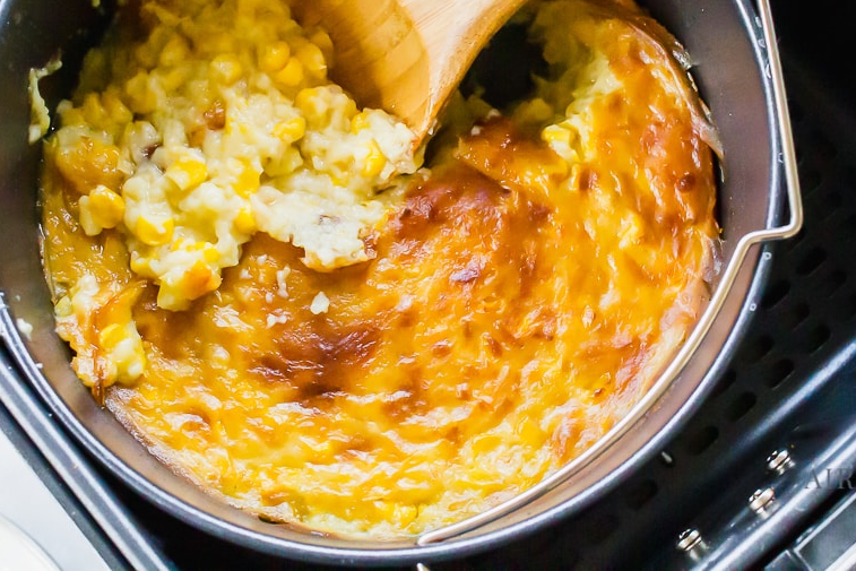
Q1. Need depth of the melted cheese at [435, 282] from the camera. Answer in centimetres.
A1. It's roughly 36.2 centimetres from the lens.

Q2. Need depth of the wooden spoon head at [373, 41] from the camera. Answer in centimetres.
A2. It's roughly 36.8 centimetres from the lens.

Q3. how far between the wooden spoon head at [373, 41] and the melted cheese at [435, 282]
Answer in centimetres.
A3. About 6.3 centimetres, straight-line.

